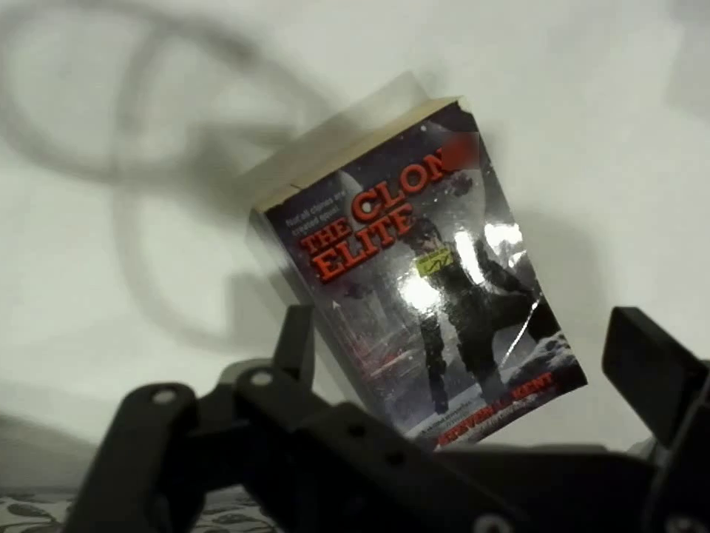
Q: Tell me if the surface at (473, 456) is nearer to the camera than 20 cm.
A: Yes
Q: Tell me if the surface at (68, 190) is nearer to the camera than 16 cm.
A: No
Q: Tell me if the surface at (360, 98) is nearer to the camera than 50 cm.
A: Yes
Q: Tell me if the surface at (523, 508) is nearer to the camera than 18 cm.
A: Yes
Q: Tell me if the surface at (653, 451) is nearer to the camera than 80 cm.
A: Yes
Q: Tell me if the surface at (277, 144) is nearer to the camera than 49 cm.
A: Yes
